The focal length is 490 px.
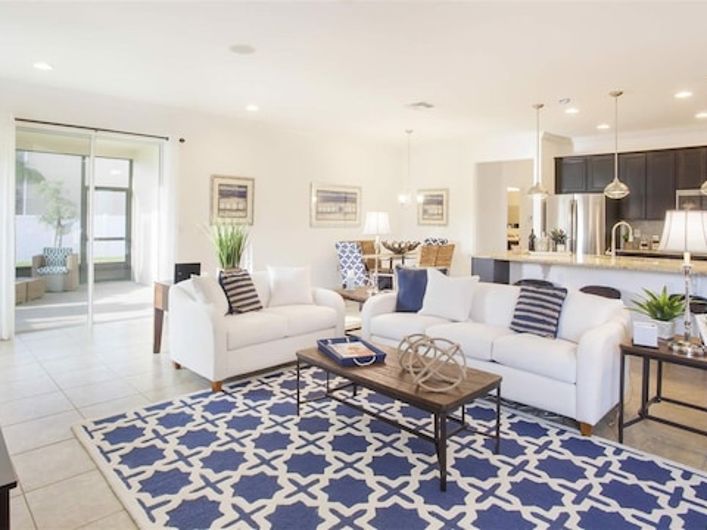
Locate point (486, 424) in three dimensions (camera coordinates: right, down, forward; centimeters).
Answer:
(86, 104, 319)

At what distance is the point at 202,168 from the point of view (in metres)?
6.61

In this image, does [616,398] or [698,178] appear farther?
[698,178]

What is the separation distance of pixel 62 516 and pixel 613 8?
4330 millimetres

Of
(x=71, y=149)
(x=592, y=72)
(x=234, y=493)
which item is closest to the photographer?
(x=234, y=493)

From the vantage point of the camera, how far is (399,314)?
443 centimetres

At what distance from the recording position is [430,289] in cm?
437

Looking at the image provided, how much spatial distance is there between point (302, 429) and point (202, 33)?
3.04 metres

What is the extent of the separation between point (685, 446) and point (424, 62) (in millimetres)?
3538

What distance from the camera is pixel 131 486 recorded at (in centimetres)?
239

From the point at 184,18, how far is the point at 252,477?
10.3ft

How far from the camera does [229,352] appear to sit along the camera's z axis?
12.4ft

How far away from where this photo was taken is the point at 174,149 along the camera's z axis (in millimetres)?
6293

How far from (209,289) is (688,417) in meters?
3.61

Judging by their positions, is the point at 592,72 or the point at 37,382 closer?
the point at 37,382

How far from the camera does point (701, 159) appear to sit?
7.03m

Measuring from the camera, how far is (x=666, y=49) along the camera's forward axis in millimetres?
4067

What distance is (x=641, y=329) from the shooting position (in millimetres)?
2967

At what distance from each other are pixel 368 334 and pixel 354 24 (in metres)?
2.58

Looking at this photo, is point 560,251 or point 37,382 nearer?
point 37,382

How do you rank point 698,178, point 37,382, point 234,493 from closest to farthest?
point 234,493
point 37,382
point 698,178

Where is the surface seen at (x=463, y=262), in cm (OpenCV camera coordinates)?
(192, -4, 864)

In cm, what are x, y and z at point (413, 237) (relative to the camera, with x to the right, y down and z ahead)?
(113, -52, 937)
